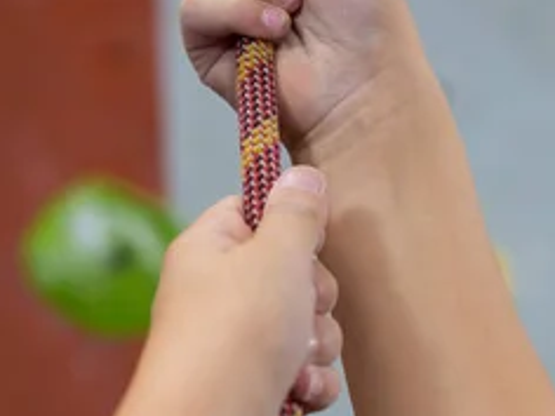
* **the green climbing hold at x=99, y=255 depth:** 193cm.
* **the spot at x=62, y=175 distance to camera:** 203cm.
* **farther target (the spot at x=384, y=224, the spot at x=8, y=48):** The spot at x=8, y=48.
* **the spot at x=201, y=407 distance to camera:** 101cm.
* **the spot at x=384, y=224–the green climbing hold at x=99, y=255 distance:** 69cm.
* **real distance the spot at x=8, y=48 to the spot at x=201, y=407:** 116cm.
